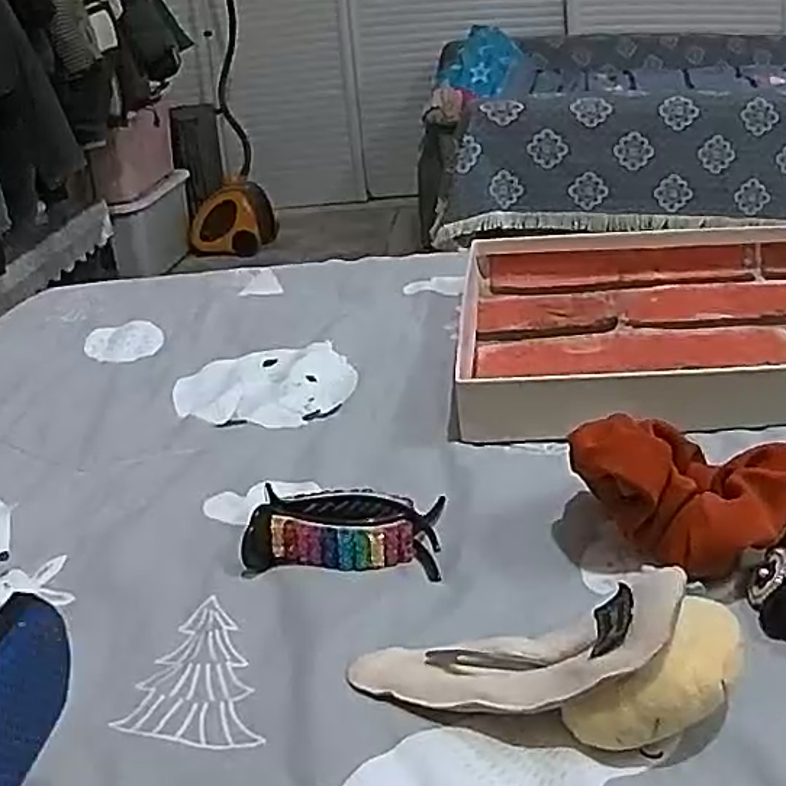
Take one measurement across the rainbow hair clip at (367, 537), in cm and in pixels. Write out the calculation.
Actual size ≈ 8.2 cm
Opposite edges: (242, 529), (439, 542)
Size in pixels = √((439 − 242)² + (542 − 529)²) = 197 px
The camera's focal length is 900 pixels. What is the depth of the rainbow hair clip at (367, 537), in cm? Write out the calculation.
Depth = focal length × actual size ÷ size in pixels = 900 × 8.2 ÷ 197 = 37.5 cm
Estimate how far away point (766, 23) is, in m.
3.46
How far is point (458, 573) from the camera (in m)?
0.35
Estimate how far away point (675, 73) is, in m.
3.15
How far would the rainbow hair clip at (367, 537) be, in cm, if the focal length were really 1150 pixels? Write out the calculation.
Depth = focal length × actual size ÷ size in pixels = 1150 × 8.2 ÷ 197 = 47.9 cm
